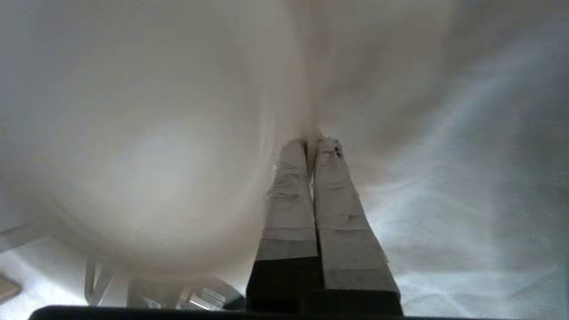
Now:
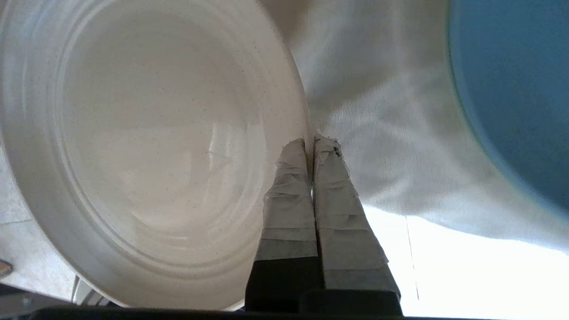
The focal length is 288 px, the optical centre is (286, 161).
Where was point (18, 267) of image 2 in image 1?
[26, 288]
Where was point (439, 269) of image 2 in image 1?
out of view
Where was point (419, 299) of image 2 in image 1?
out of view
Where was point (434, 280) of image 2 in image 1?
out of view
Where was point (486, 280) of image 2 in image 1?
out of view
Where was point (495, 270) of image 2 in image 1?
out of view
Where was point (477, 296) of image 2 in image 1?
out of view
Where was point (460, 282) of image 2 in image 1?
out of view
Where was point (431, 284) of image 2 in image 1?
out of view
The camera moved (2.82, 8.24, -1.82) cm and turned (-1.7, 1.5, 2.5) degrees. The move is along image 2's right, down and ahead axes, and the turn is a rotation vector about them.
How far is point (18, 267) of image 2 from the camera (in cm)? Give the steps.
Same point in image 1: (26, 288)
Lens distortion: small
Corrected for the turn = (26, 288) rotated by (1.7, -1.5, -2.5) degrees = (21, 292)
Disparity in y = 292 - 267 = 25 px
Pixels from centre = 292 - 161 = 131 px
Depth = (focal length * move down - pixels from centre * move ahead) / disparity = (288 * 8.24 - 131 * (-1.82)) / 25 = (2373.12 - (-238.42)) / 25 = 2611.54 / 25 = 104.5 cm
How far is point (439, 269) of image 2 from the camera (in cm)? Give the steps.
Same point in image 1: out of view, so can't triangulate
Depth by eye: about 62.2 cm
